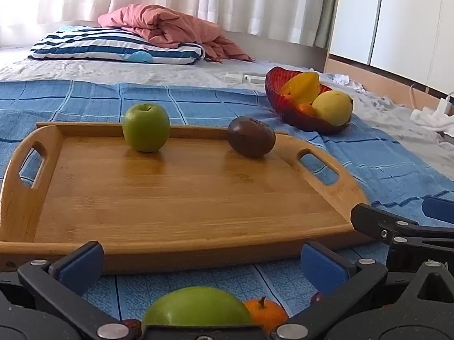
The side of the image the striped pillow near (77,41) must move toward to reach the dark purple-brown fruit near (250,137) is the right.
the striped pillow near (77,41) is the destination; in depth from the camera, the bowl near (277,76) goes farther
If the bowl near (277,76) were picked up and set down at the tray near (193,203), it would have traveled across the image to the left.
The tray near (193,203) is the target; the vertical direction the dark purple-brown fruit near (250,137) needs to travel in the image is down.
